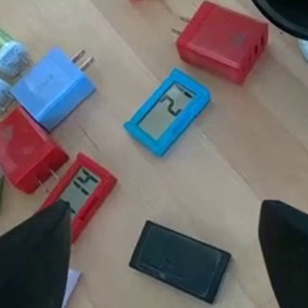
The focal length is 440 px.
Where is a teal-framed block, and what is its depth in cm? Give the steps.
Pixel: (168, 112)
Opposite edges: (140, 143), (196, 80)
Size in the image = sqrt((196 - 140)**2 + (143 - 80)**2) = 84 px
Physical size ~ 6.5 cm
Distance = focal length * physical size / size in the image = 440 * 6.5 / 84 = 34.0 cm
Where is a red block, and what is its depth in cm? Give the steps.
Pixel: (224, 41)
Opposite edges: (185, 26), (260, 57)
Size in the image = sqrt((260 - 185)**2 + (57 - 26)**2) = 81 px
Physical size ~ 6.3 cm
Distance = focal length * physical size / size in the image = 440 * 6.3 / 81 = 34.2 cm
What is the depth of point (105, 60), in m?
0.389
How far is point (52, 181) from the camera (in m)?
0.359
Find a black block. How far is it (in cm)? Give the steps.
Pixel: (181, 262)
Opposite edges: (137, 245), (222, 279)
Size in the image = sqrt((222 - 137)**2 + (279 - 245)**2) = 92 px
Physical size ~ 6.1 cm
Distance = focal length * physical size / size in the image = 440 * 6.1 / 92 = 29.2 cm
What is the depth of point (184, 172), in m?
0.331
